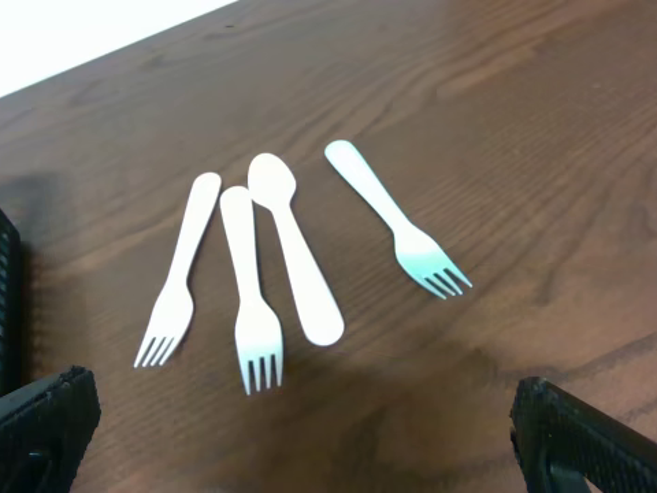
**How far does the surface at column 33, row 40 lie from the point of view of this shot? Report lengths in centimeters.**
Looks like 47 cm.

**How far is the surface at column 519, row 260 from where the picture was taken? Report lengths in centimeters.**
The camera is 26 cm from the surface at column 519, row 260.

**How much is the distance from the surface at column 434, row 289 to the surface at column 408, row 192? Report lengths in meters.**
0.08 m

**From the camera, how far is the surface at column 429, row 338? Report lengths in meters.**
It's 0.23 m away.

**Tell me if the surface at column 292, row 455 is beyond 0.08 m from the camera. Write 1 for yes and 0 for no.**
1

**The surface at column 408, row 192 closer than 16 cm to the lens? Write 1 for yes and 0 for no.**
0

